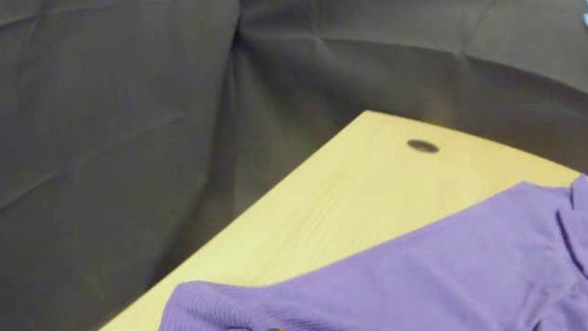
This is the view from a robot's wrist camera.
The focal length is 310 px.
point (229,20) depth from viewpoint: 84.2 cm
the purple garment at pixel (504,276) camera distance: 21.2 cm
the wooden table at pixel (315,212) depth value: 33.5 cm
